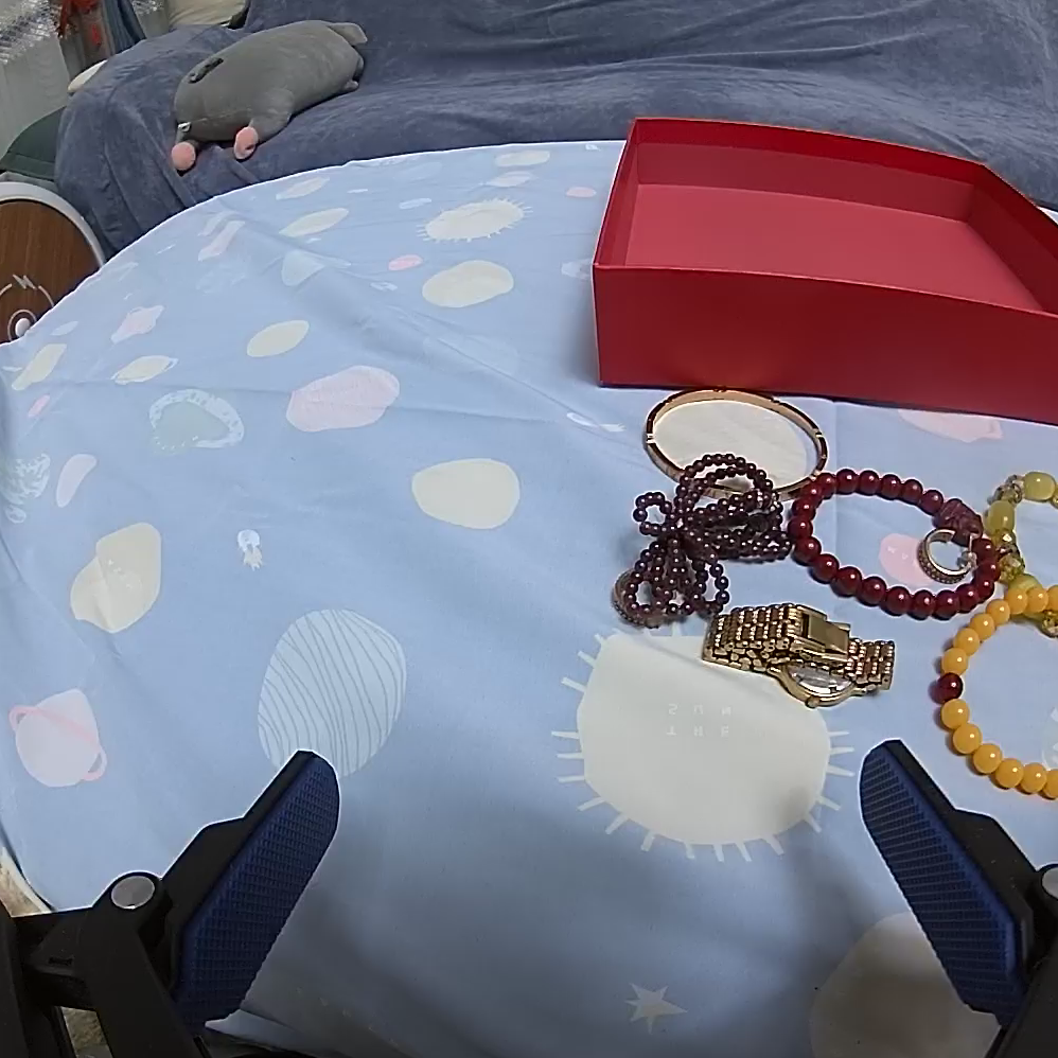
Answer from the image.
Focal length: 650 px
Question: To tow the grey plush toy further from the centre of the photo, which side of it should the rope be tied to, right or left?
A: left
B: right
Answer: A

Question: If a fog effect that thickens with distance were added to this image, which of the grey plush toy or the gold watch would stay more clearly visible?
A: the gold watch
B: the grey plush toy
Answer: A

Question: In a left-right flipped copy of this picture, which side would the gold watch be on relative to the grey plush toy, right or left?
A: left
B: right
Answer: A

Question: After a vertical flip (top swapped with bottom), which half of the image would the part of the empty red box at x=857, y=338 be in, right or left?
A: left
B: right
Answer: B

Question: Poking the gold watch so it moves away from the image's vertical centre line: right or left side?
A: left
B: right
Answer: A

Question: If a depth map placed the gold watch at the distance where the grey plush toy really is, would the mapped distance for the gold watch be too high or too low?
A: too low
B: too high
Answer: B

